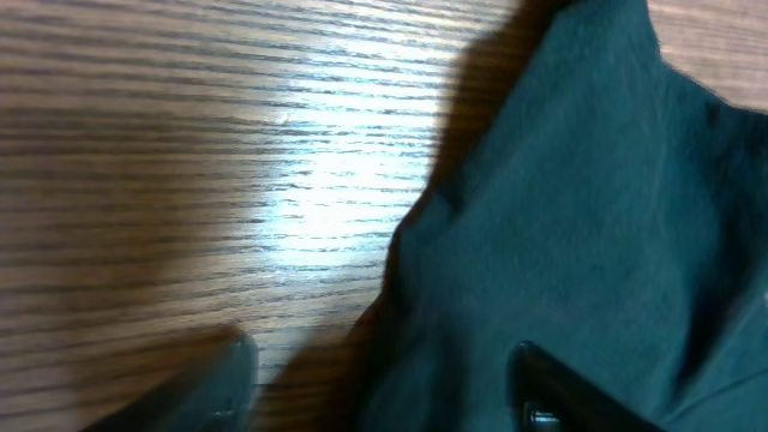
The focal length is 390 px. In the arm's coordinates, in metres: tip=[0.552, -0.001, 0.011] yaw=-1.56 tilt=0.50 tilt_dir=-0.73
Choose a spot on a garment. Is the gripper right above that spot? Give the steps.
Garment: pixel (582, 246)
Going straight down, the gripper lands at: (360, 329)
Gap right in the picture ≈ 0.069 m
Gap up in the picture ≈ 0.022 m
Picture right, in the arm's axes = (cos(yaw), sin(yaw)) = (cos(-1.56), sin(-1.56)) = (0.011, -1.000)
Picture up, in the arm's axes = (-sin(yaw), cos(yaw)) = (1.000, 0.011)
Move = gap right × picture right + gap up × picture up = 0.069 × (0.011, -1.000) + 0.022 × (1.000, 0.011) = (0.023, -0.069) m
Target = tip + move = (0.552, -0.001) + (0.023, -0.069) = (0.575, -0.070) m
Distance to move = √(0.023² + (-0.069)²) = 0.073 m
Lined up (within 0.02 m)? 0.073 ≥ 0.02, so no
